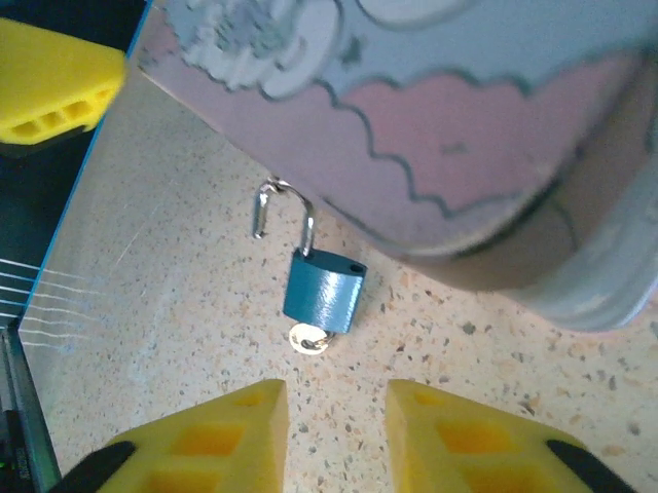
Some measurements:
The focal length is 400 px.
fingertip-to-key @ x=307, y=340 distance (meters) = 0.06
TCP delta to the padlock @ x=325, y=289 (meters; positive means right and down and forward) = (0.00, 0.00, 0.04)
